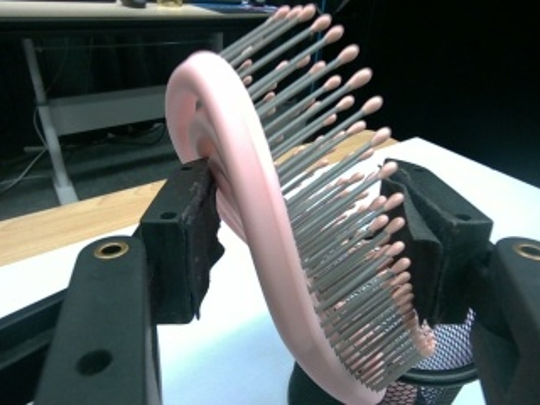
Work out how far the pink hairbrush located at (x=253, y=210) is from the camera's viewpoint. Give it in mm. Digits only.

75

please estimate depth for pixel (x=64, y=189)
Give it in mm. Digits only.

1533

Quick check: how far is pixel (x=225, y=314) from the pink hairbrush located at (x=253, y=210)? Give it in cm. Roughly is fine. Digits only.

22

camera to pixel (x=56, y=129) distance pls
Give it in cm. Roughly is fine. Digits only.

148

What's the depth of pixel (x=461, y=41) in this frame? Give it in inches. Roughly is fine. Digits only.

39

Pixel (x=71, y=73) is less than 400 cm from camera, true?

Yes

